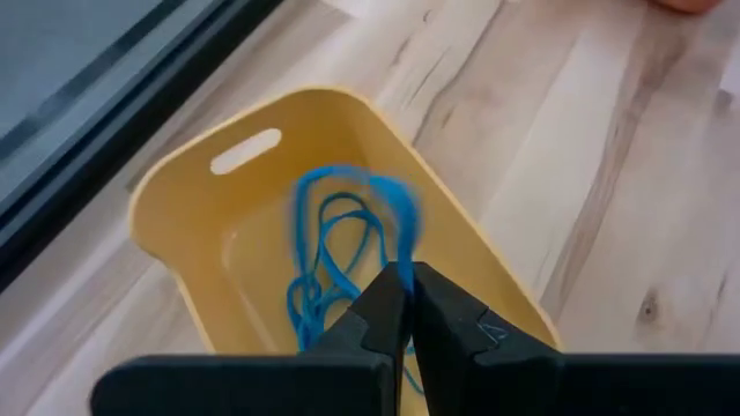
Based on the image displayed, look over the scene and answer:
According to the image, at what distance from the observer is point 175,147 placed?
0.702 feet

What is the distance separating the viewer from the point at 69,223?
0.647 ft

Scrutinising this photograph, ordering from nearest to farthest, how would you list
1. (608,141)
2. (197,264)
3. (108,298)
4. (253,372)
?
(253,372) < (197,264) < (108,298) < (608,141)

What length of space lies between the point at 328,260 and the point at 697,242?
7.58 inches

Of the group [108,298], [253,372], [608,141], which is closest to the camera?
[253,372]

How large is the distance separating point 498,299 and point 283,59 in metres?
0.192

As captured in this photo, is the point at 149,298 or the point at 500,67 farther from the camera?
the point at 500,67

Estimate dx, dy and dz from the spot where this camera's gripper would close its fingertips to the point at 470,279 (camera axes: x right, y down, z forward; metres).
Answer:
(0.028, 0.008, 0.040)

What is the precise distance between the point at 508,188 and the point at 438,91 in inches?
2.88

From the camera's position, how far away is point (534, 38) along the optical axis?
0.796 ft

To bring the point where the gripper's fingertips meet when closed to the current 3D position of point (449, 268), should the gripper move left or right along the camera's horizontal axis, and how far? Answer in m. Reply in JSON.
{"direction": "right", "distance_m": 0.022}

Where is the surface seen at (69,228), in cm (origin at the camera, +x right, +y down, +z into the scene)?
(-16.1, 0.9, 19.6)

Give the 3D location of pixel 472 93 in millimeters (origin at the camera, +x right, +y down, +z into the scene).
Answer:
(60, -72, 227)

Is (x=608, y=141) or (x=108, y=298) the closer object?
(x=108, y=298)

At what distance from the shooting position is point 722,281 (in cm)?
18.7

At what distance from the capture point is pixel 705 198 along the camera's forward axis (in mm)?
203

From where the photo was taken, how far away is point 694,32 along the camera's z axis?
0.245m

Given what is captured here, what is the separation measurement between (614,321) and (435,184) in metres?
0.121

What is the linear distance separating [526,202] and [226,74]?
19.4cm

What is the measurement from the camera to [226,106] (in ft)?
0.733

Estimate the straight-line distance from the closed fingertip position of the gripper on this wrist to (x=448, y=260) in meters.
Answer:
0.053

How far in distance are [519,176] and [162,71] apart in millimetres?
210

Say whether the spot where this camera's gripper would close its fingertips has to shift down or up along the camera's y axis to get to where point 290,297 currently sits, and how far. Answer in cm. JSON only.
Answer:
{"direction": "down", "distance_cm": 2.2}

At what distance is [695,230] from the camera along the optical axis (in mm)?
196

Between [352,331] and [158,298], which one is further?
[158,298]

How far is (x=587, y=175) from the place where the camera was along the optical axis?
8.19 inches

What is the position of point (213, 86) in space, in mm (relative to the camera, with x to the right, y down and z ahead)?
(-98, -77, 229)
